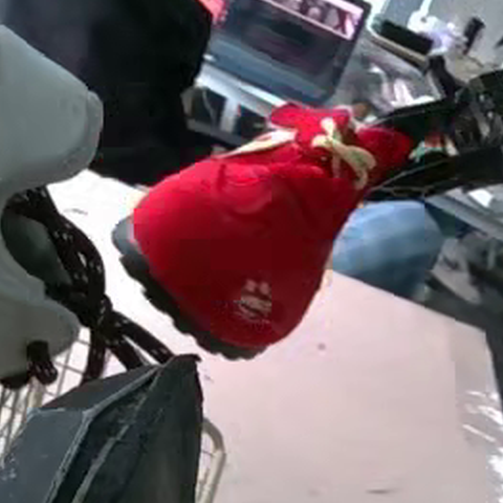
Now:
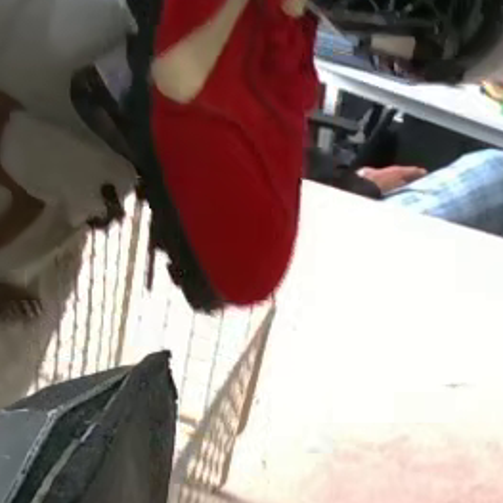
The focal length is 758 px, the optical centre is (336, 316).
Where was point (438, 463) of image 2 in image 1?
out of view
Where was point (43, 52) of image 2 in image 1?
out of view
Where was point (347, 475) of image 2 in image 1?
out of view
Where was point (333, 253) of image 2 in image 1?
hidden
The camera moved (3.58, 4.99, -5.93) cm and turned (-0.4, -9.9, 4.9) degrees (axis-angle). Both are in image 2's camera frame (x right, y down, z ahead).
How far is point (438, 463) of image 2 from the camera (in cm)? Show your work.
Match in image 1: out of view, so can't triangulate
Depth by eye ≈ 42.2 cm
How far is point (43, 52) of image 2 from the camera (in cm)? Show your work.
Match in image 1: out of view, so can't triangulate
Depth by eye ≈ 21.1 cm
